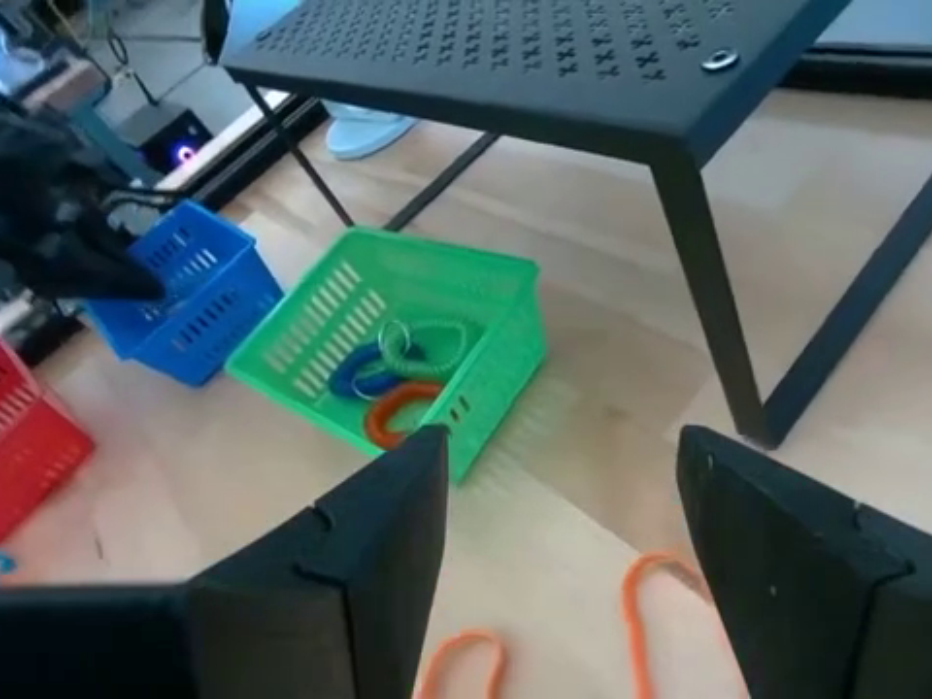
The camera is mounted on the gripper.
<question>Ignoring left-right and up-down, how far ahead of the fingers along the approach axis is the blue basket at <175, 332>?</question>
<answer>Around 289 mm</answer>
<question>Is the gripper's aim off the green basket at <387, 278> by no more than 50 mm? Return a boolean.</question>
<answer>False</answer>
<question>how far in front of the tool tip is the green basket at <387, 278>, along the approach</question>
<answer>Around 284 mm</answer>
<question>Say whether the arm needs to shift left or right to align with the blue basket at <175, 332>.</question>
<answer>Left</answer>
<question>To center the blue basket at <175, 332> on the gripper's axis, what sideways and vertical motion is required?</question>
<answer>Left: 231 mm and down: 80 mm</answer>
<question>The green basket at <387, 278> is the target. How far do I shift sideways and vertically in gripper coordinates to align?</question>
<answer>Left: 89 mm and down: 42 mm</answer>
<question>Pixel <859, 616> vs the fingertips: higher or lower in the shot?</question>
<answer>Lower</answer>
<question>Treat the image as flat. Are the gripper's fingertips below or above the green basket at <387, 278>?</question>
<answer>Below</answer>
